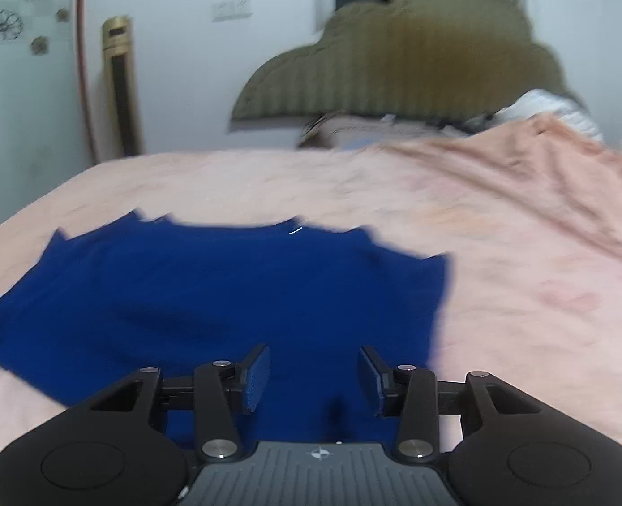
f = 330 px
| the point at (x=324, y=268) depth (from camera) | 12.0 in. |
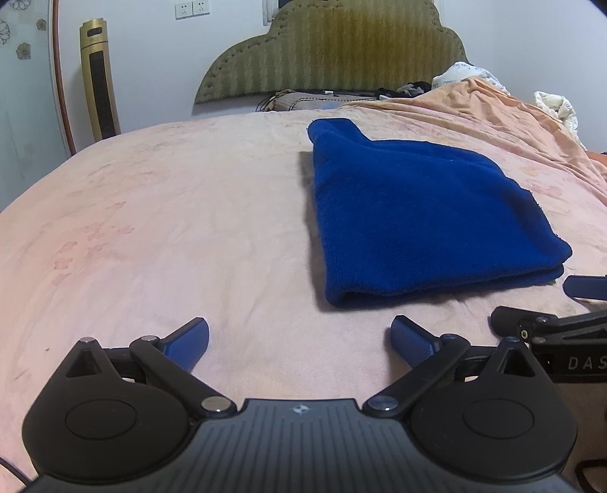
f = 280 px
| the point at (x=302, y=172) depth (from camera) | 12.5 in. |
